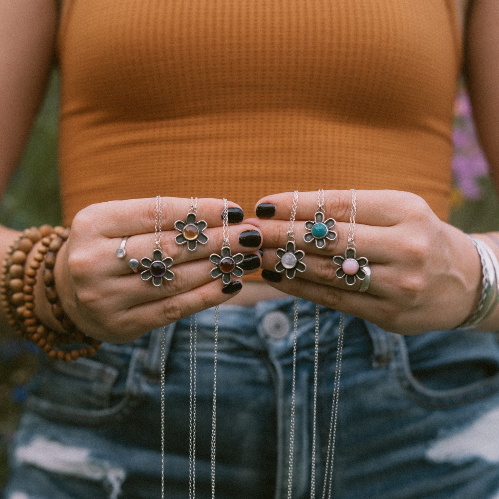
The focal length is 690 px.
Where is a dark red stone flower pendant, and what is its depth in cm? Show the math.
Pixel: (226, 265)
Opposite edges: (224, 283), (228, 246)
Size in the image = √((228 − 224)² + (283 − 246)²) = 37 px
Actual size ≈ 2.3 cm
Depth = focal length × actual size ÷ size in the image = 690 × 2.3 ÷ 37 = 42.9 cm
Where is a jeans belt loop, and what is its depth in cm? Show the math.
Pixel: (380, 346)
Opposite edges: (374, 324), (385, 366)
Size in the image = √((385 − 374)² + (366 − 324)²) = 43 px
Actual size ≈ 3.1 cm
Depth = focal length × actual size ÷ size in the image = 690 × 3.1 ÷ 43 = 49.7 cm
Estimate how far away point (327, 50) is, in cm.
48.5
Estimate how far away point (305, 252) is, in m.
0.423
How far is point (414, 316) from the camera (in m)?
0.436
